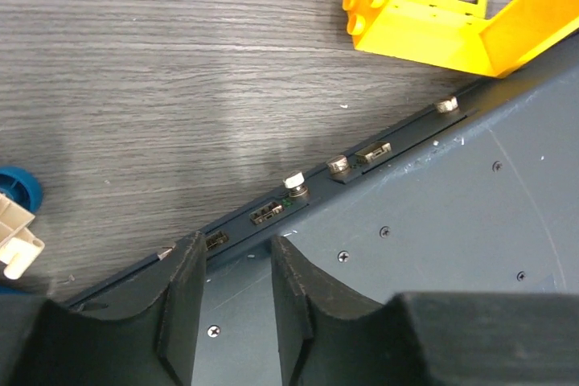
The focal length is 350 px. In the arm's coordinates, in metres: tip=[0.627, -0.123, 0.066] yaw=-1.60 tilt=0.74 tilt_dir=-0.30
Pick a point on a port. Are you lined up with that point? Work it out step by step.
Port: pixel (266, 212)
Spot straight below the gripper: (229, 228)
Gap right in the picture ≈ 0.018 m
Gap up in the picture ≈ 0.007 m
Picture right, in the arm's axes = (cos(yaw), sin(yaw)) = (cos(-1.60), sin(-1.60)) = (-0.029, -1.000)
Picture up, in the arm's axes = (-sin(yaw), cos(yaw)) = (1.000, -0.029)
Move = gap right × picture right + gap up × picture up = 0.018 × (-0.029, -1.000) + 0.007 × (1.000, -0.029) = (0.006, -0.018) m
Target = tip + move = (0.627, -0.123) + (0.006, -0.018) = (0.633, -0.141) m
Length of the move = √(0.006² + (-0.018)²) = 0.019 m
Lined up (within 0.02 m)? 0.019 < 0.02, so yes
